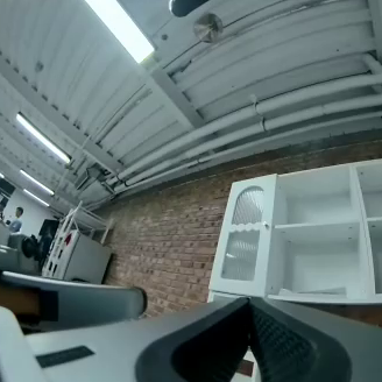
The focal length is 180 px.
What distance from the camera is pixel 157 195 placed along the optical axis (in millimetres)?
2642

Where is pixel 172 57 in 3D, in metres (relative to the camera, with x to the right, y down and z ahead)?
(-0.249, -1.259, 1.563)

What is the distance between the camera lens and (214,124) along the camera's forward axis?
1.558m

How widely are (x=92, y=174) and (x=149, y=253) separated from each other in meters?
2.640

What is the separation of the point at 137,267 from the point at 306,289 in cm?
181.2

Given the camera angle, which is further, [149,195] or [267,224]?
[149,195]

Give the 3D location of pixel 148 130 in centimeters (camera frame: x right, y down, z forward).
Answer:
(-61.0, -82.6, 253.5)

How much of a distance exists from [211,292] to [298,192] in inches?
30.00

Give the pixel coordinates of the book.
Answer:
(318, 291)

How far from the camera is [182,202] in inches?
81.71

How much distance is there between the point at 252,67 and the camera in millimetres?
1372

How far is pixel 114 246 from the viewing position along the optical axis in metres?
2.769

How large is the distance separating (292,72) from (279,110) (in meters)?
0.407

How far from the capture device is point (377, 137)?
0.829 m

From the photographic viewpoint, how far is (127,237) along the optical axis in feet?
8.523

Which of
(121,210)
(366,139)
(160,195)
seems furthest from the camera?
(121,210)

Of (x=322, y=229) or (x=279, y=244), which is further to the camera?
(x=279, y=244)

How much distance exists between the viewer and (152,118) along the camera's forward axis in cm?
232.4
